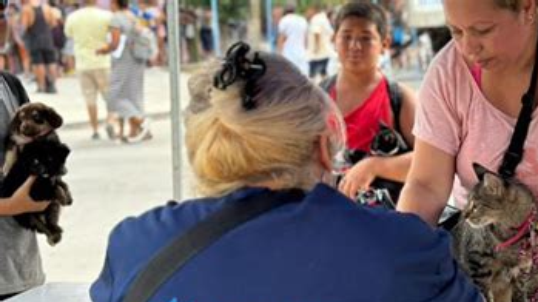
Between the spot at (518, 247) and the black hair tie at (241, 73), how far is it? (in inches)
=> 27.9 in.
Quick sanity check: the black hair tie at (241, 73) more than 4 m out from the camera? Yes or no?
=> No.
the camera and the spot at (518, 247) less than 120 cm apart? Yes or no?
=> No.
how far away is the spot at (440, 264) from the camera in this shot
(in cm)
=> 181.5 cm.
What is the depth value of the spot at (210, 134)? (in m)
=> 1.817 m.
